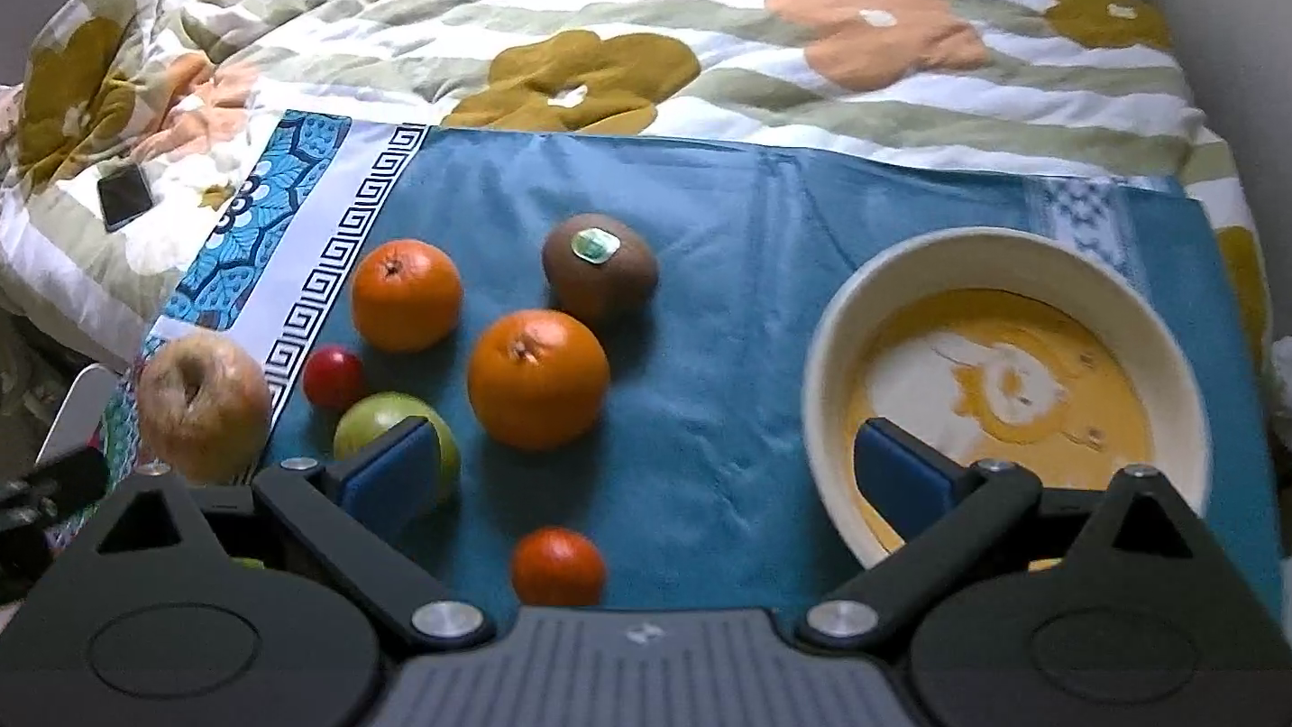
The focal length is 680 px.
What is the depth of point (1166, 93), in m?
0.638
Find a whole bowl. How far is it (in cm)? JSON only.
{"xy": [966, 258], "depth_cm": 30.9}
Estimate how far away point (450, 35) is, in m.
0.872
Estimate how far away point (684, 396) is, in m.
0.305
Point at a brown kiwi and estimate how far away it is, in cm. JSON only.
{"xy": [600, 270], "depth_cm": 31.2}
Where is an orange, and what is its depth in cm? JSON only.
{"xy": [540, 376], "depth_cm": 26.9}
